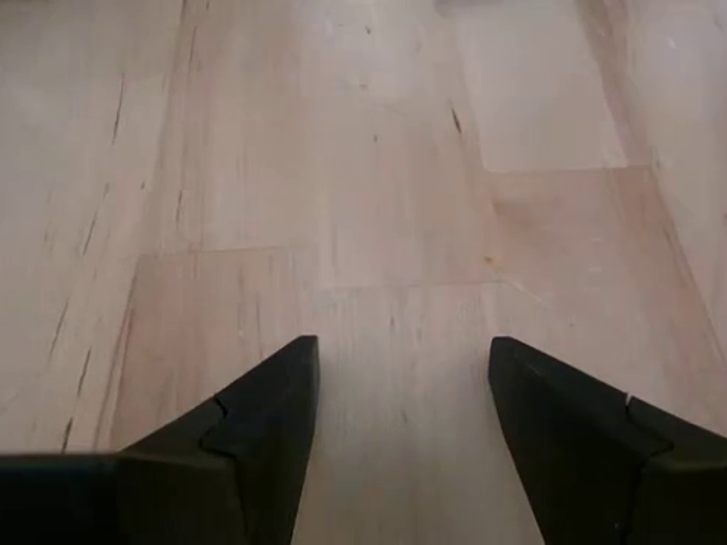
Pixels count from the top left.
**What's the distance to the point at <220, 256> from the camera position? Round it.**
12 centimetres.

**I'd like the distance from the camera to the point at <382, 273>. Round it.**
12 centimetres.

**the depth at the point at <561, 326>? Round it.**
12 centimetres.

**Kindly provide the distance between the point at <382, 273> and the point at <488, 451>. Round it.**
5 centimetres.

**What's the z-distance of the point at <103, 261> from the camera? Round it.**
12 centimetres.

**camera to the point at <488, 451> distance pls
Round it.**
10 centimetres.

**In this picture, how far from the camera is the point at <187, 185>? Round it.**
13 centimetres.

